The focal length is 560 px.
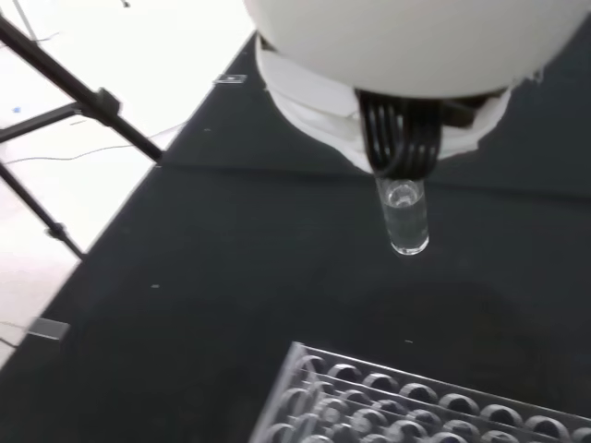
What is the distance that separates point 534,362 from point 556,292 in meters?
0.068

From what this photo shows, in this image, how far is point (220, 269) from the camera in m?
0.552

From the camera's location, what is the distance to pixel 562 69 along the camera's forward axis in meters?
0.651

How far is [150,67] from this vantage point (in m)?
2.443

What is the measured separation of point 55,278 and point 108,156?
1.728 ft

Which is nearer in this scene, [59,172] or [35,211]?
[35,211]

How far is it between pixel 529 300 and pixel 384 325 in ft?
0.382

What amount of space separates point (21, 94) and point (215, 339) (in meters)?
2.499

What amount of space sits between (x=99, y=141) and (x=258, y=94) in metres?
1.557

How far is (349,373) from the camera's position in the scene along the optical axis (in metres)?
0.385

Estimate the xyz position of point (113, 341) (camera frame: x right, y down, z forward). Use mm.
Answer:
(-169, 110, 520)

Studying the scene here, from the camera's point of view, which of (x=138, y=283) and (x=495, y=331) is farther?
(x=138, y=283)

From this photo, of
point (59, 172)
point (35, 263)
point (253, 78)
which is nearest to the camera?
point (253, 78)

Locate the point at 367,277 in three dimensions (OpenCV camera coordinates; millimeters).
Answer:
(63, 50, 506)

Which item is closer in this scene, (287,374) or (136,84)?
(287,374)

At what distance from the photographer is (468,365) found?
0.428m

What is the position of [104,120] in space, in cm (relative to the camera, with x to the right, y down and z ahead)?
(-23.1, -12.2, 67.8)

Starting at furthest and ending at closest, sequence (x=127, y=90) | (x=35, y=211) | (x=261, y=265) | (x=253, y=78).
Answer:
1. (x=127, y=90)
2. (x=35, y=211)
3. (x=253, y=78)
4. (x=261, y=265)

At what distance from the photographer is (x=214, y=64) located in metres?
2.351

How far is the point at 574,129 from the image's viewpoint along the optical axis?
57.8 cm

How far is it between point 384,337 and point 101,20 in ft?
9.549

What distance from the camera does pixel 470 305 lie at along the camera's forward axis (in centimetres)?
46.4

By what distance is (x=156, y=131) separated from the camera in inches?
82.33
